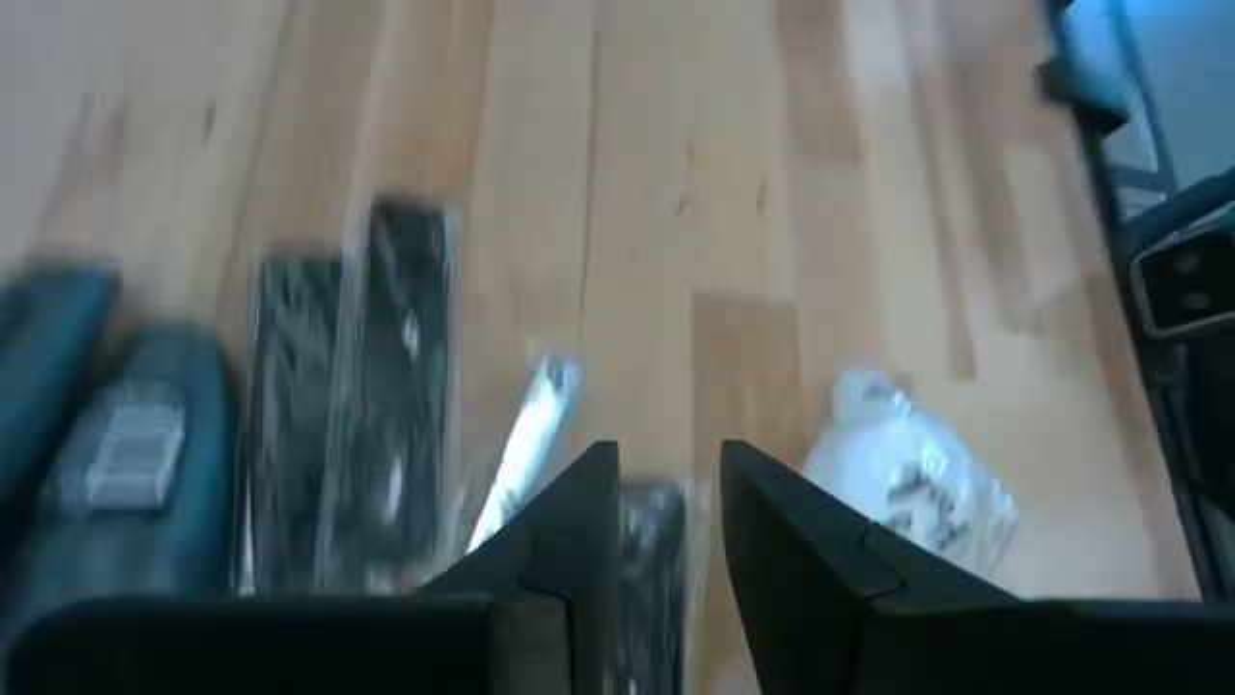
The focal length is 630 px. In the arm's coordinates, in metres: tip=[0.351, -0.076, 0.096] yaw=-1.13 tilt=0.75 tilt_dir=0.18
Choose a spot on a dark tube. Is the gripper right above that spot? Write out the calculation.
Dark tube: at (653, 568)
Going straight down, the gripper lands at: (575, 526)
Gap right in the image ≈ 0.026 m
Gap up in the image ≈ -0.013 m
Image right, in the arm's axes = (cos(yaw), sin(yaw)) = (cos(-1.13), sin(-1.13)) = (0.427, -0.904)
Image up, in the arm's axes = (-sin(yaw), cos(yaw)) = (0.904, 0.427)
Move = gap right × image right + gap up × image up = 0.026 × (0.427, -0.904) + (-0.013) × (0.904, 0.427) = (-0.001, -0.029) m
Target = tip + move = (0.351, -0.076) + (-0.001, -0.029) = (0.350, -0.105) m
Distance to move = √((-0.001)² + (-0.029)²) = 0.029 m
Lined up (within 0.02 m)? 0.029 ≥ 0.02, so no
